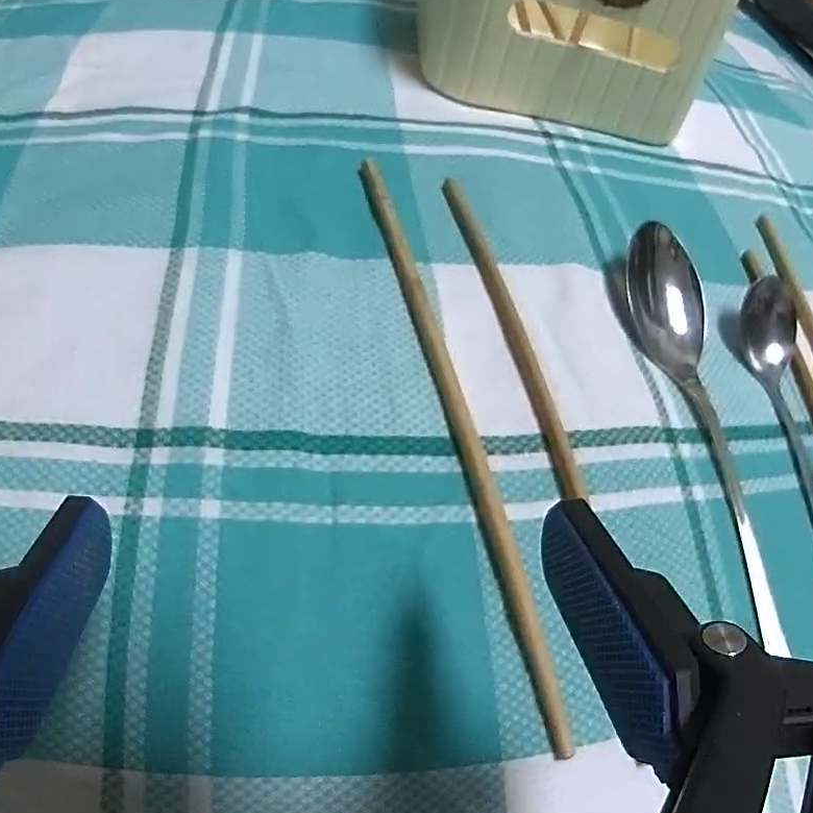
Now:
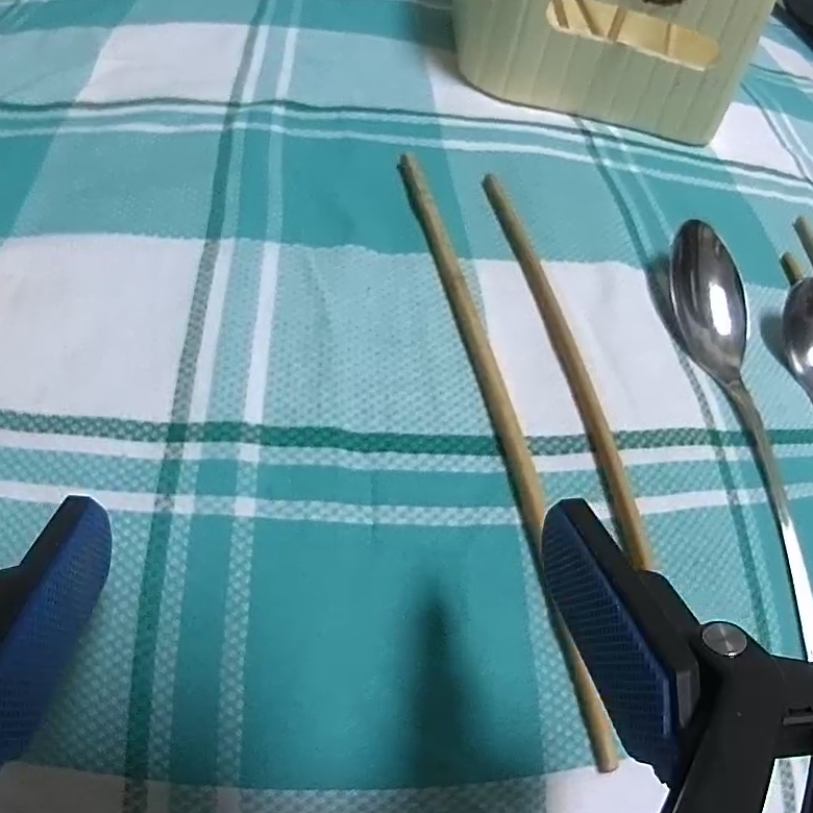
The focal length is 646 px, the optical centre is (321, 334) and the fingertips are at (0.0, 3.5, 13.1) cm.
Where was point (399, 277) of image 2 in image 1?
[359, 282]
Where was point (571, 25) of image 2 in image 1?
[533, 28]
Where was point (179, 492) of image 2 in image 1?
[148, 495]
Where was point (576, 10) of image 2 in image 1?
[539, 14]
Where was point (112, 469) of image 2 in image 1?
[83, 474]
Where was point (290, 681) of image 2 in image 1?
[257, 674]
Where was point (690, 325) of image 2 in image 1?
[646, 325]
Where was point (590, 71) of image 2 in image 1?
[551, 74]
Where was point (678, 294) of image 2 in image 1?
[634, 294]
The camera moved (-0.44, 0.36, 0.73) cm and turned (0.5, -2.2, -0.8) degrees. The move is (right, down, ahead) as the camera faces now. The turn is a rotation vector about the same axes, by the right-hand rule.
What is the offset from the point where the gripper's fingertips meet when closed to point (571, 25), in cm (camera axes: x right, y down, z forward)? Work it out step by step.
Match in image 1: (533, 28)
Lens distortion: too large to triangulate
Depth by eye: about 27.6 cm
Right of the camera: about 12.4 cm
Down from the camera: about -15.3 cm
From the fingertips = (right, down, depth) - fingertips = (12.4, -15.3, 27.6) - (0.0, 3.5, 13.1) = (12.4, -18.8, 14.5) cm
Between the fingers? no
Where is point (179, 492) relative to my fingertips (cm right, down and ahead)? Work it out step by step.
Match in image 1: (148, 495)
Lens distortion: small
With the camera's turn undone = (148, 495) rotated by (-0.5, 2.2, 0.8) degrees = (172, 497)
Parallax in x = 172 - 179 = -7 px, too small to triangulate
Depth by eye: about 16.7 cm
Right of the camera: about -3.8 cm
Down from the camera: about 4.2 cm
From the fingertips = (right, down, depth) - fingertips = (-3.8, 4.2, 16.7) - (0.0, 3.5, 13.1) = (-3.8, 0.7, 3.6) cm
Between the fingers? no
